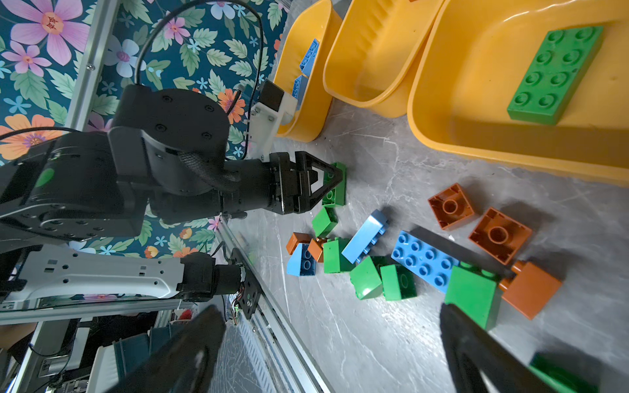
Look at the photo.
Query: A list of the two items meant to run from left to right was accidentally written right to left. Which item heads that mistaken list, the green lego at 558,68 or the blue brick at 431,264?
Result: the green lego
Query: If someone meant to list the blue brick at 431,264 and the green lego at 558,68 from right to left but mistakenly went left to right, which would they name first, the blue brick at 431,264 or the green lego at 558,68?
Result: the blue brick
Query: Hand placement for shoving the green brick at 398,284 toward the gripper: left or right side of it, from the camera's view?
Result: right
